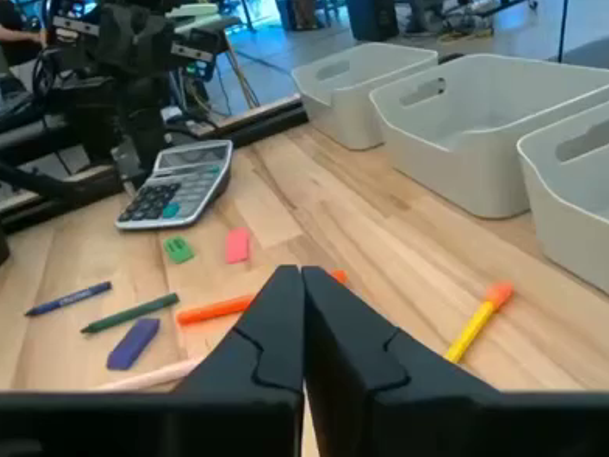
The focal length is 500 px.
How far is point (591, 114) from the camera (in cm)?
34.8
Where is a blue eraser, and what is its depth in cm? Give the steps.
Location: (123, 358)
Endpoints: (114, 368), (152, 319)
Size in the image = sqrt((152 - 114)**2 + (368 - 319)**2) = 62 px
Actual size ~ 4.9 cm
Depth = focal length * actual size / size in the image = 500 * 4.9 / 62 = 39.5 cm
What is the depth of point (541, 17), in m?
3.751
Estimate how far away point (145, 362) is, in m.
0.374
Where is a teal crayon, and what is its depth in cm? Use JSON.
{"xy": [171, 299], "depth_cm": 43.6}
